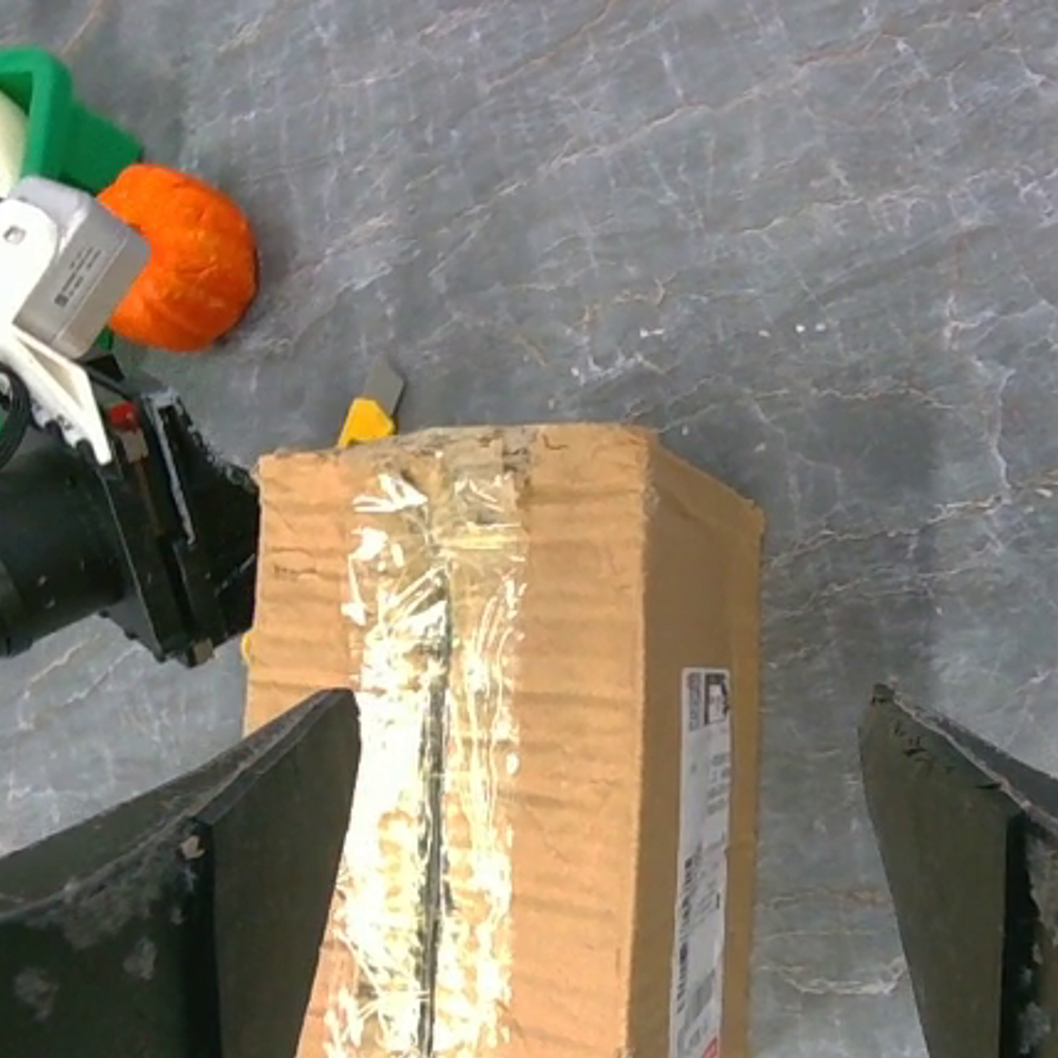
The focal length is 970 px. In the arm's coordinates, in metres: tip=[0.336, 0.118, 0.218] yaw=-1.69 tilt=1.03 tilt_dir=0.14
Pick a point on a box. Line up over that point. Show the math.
Box: at (530, 599)
Spot straight below the gripper: (846, 696)
Error right in the picture ≈ -0.051 m
Error up in the picture ≈ 0.026 m
Picture right, in the arm's axes = (cos(yaw), sin(yaw)) = (cos(-1.69), sin(-1.69)) = (-0.119, -0.993)
Picture up, in the arm's axes = (-sin(yaw), cos(yaw)) = (0.993, -0.119)
Move = error right * picture right + error up * picture up = -0.051 * (-0.119, -0.993) + 0.026 * (0.993, -0.119) = (0.032, 0.048) m
Target = tip + move = (0.336, 0.118) + (0.032, 0.048) = (0.368, 0.166) m
Distance to move = sqrt(0.032^2 + 0.048^2) = 0.058 m
Lined up before the move (within 0.02 m)? 0.058 >= 0.02, so no
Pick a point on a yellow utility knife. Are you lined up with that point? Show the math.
Yellow utility knife: at (386, 394)
Spot straight below the gripper: (846, 696)
Error right in the picture ≈ -0.191 m
Error up in the picture ≈ 0.131 m
Picture right, in the arm's axes = (cos(yaw), sin(yaw)) = (cos(-1.69), sin(-1.69)) = (-0.119, -0.993)
Picture up, in the arm's axes = (-sin(yaw), cos(yaw)) = (0.993, -0.119)
Move = error right * picture right + error up * picture up = -0.191 * (-0.119, -0.993) + 0.131 * (0.993, -0.119) = (0.153, 0.174) m
Target = tip + move = (0.336, 0.118) + (0.153, 0.174) = (0.489, 0.292) m
Distance to move = sqrt(0.153^2 + 0.174^2) = 0.232 m
Lined up (within 0.02 m)? 0.232 >= 0.02, so no
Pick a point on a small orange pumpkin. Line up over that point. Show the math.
Small orange pumpkin: at (194, 290)
Spot straight below the gripper: (846, 696)
Error right in the picture ≈ -0.262 m
Error up in the picture ≈ 0.175 m
Picture right, in the arm's axes = (cos(yaw), sin(yaw)) = (cos(-1.69), sin(-1.69)) = (-0.119, -0.993)
Picture up, in the arm's axes = (-sin(yaw), cos(yaw)) = (0.993, -0.119)
Move = error right * picture right + error up * picture up = -0.262 * (-0.119, -0.993) + 0.175 * (0.993, -0.119) = (0.205, 0.239) m
Target = tip + move = (0.336, 0.118) + (0.205, 0.239) = (0.541, 0.357) m
Distance to move = sqrt(0.205^2 + 0.239^2) = 0.315 m
Lined up before the move (within 0.02 m)? 0.315 >= 0.02, so no
